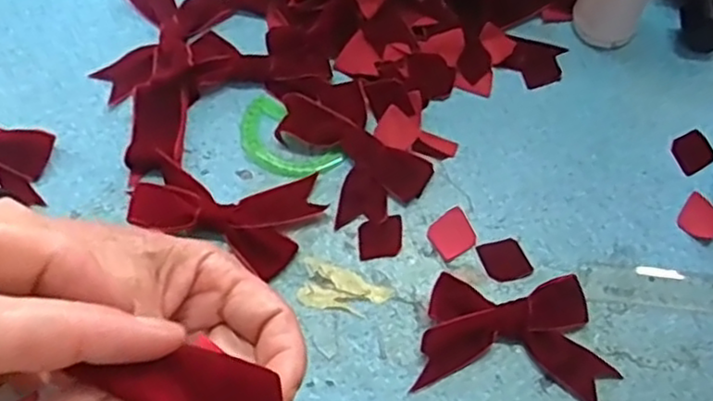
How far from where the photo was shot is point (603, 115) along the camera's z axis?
0.571 meters

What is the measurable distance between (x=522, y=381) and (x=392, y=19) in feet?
1.089

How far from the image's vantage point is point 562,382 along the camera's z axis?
46.3cm

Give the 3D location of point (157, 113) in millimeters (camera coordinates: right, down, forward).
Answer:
(-157, -68, 584)

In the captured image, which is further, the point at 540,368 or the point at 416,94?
the point at 416,94

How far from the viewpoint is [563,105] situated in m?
0.585

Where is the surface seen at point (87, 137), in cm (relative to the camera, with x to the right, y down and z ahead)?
(-21.5, -4.9, 59.6)

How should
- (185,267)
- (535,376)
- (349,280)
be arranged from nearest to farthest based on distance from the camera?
1. (185,267)
2. (535,376)
3. (349,280)

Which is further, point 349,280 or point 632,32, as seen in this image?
point 632,32

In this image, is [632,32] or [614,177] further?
[632,32]

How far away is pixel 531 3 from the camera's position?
2.056ft

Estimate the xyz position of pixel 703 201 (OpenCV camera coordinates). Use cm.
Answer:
(28.1, 0.0, 52.4)

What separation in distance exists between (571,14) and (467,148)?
6.95 inches

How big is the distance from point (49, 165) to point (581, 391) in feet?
1.477

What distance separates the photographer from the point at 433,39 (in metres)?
0.602

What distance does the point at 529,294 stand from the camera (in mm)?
491

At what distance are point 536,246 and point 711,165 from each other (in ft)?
0.559

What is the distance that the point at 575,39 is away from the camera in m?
0.611

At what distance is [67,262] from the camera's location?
0.196 metres

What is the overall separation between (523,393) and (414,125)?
0.237 metres

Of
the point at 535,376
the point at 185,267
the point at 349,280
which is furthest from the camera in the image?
the point at 349,280

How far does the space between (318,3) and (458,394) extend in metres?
0.362

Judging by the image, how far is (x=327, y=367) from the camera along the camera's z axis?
484 mm
